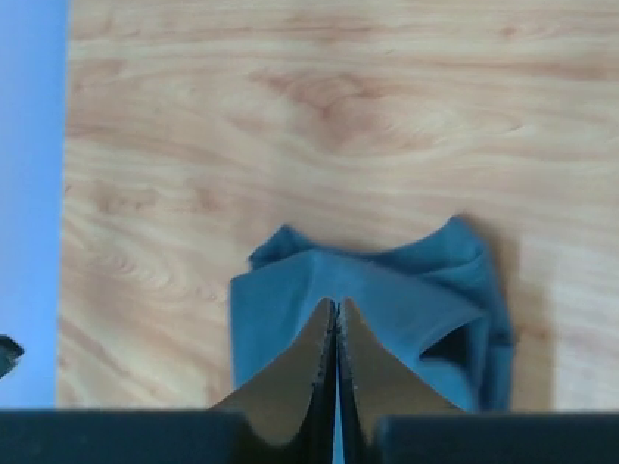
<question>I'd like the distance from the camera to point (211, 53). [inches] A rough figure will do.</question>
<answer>about 20 inches</answer>
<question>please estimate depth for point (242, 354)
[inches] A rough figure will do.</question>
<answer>about 17 inches</answer>
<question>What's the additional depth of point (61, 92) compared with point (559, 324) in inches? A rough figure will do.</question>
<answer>about 17 inches</answer>
